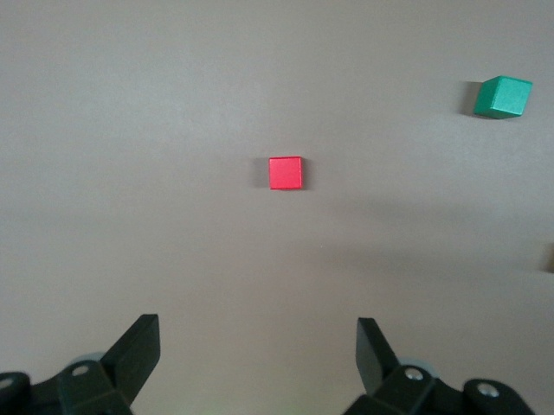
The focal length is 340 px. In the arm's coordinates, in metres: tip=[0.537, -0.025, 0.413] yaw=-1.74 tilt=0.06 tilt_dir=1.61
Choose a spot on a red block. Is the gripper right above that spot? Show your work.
Red block: at (286, 169)
Going straight down, the gripper lands at: (288, 222)
Gap right in the image: about 0.000 m
Gap up in the image: about 0.091 m
Image right, in the arm's axes = (cos(yaw), sin(yaw)) = (cos(-1.74), sin(-1.74)) = (-0.168, -0.986)
Image up, in the arm's axes = (-sin(yaw), cos(yaw)) = (0.986, -0.168)
Move = gap right * image right + gap up * image up = 0.000 * (-0.168, -0.986) + 0.091 * (0.986, -0.168) = (0.090, -0.015) m
Goal = tip + move = (0.537, -0.025) + (0.090, -0.015) = (0.627, -0.040) m
Distance to move = sqrt(0.090^2 + (-0.015)^2) = 0.091 m
Lined up (within 0.02 m)? 0.091 >= 0.02, so no
